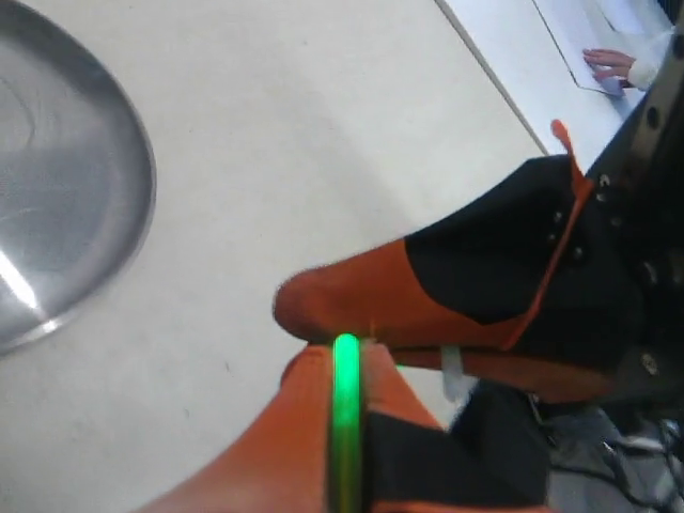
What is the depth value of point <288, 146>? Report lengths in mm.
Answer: approx. 492 mm
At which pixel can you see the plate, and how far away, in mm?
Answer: <63, 203>, 336 mm
